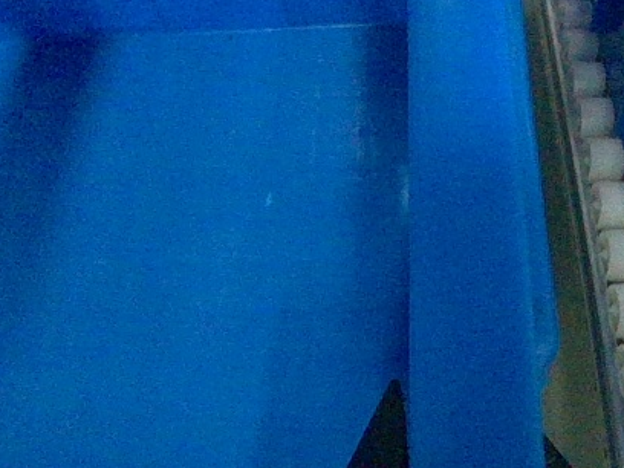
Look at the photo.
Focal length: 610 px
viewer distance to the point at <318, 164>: 284 mm
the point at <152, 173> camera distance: 299 mm
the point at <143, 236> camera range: 285 mm
